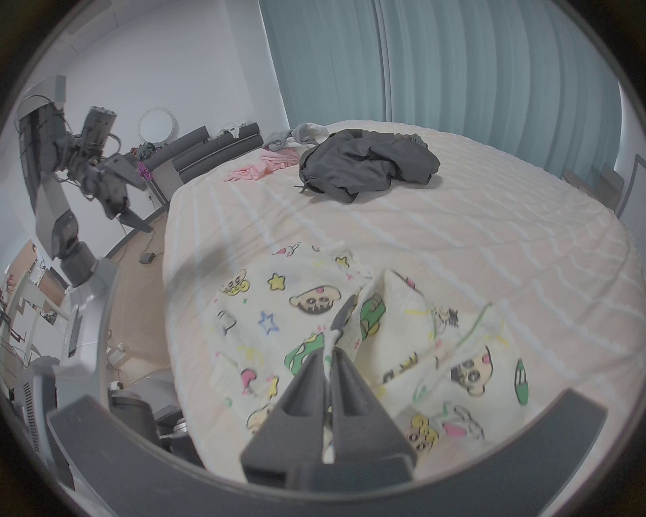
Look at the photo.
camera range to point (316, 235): 30.1 centimetres
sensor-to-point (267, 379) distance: 13.9 centimetres
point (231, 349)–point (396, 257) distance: 23.8 centimetres
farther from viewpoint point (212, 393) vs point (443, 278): Point (443, 278)
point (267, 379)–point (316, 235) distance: 22.7 centimetres
